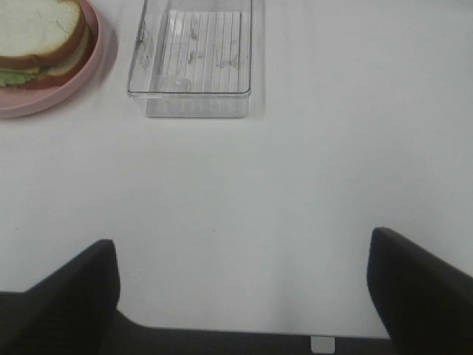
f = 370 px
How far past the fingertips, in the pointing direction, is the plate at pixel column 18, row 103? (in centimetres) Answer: 32.8
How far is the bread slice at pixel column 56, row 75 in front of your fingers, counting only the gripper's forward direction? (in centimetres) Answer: 33.4
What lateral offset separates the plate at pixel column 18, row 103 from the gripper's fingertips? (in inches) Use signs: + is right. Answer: -9.5
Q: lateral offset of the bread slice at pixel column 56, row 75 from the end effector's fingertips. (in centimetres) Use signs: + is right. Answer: -19.7
